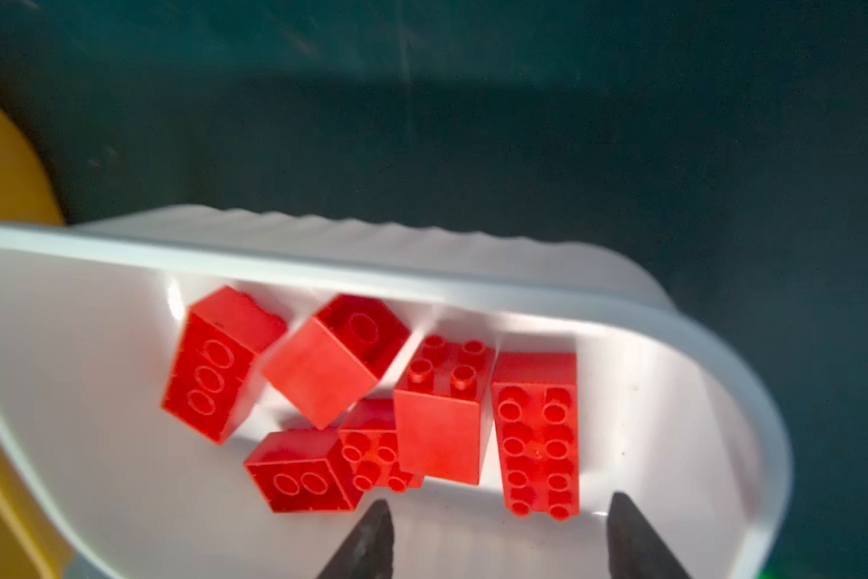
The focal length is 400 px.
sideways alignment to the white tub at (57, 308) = Left: 15.3cm.
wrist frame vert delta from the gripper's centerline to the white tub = Up: 1.8cm.
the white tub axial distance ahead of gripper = 6.3cm.
